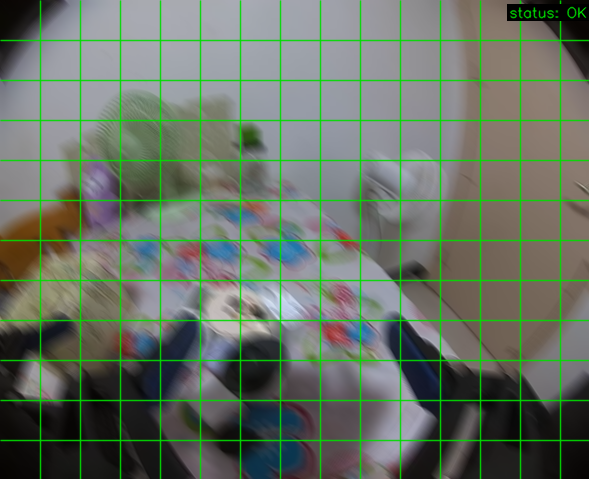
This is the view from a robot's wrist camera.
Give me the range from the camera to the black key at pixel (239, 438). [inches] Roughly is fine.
6
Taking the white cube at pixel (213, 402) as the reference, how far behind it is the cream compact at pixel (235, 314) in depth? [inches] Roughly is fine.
4
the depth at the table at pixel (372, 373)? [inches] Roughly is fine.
8
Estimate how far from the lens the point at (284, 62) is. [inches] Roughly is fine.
20
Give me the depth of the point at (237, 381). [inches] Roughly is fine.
7
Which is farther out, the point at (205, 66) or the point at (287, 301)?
point at (205, 66)
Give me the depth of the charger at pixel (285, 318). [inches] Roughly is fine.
8
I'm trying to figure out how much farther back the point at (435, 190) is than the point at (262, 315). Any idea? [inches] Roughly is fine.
12
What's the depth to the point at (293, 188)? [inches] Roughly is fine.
25
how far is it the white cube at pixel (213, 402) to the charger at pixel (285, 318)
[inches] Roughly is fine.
4
